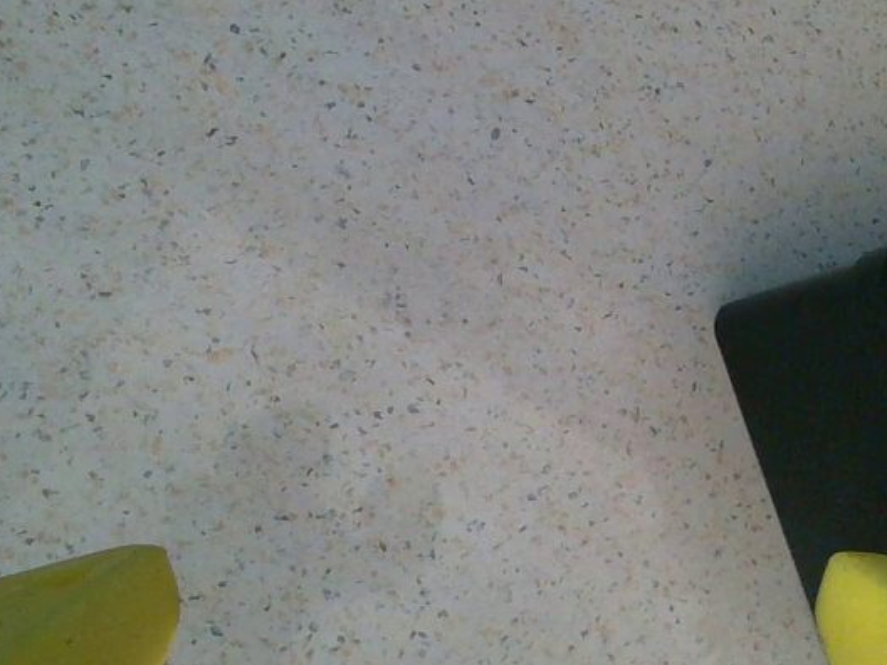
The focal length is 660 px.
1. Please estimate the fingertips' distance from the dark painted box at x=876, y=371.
That's about 6.3 inches.
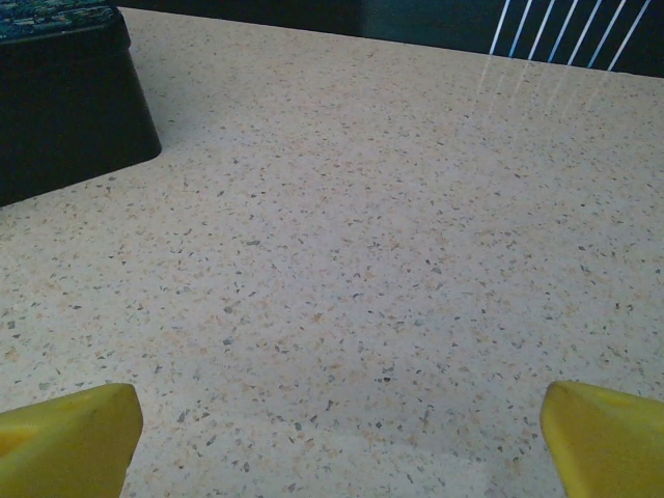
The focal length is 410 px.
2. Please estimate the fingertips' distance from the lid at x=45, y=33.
That's about 8.8 inches.
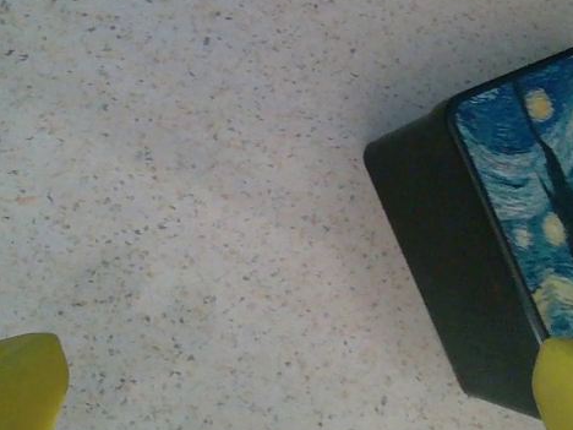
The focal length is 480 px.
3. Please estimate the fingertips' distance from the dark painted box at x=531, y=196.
That's about 7.1 inches.
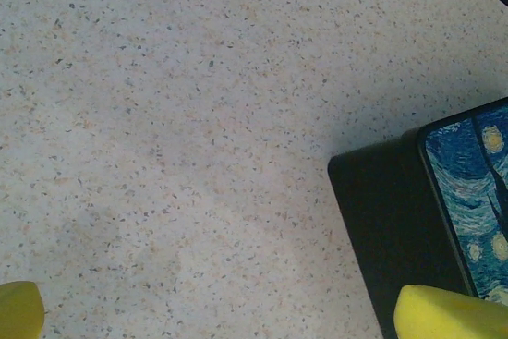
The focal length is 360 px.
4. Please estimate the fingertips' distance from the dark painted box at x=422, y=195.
That's about 6.3 inches.
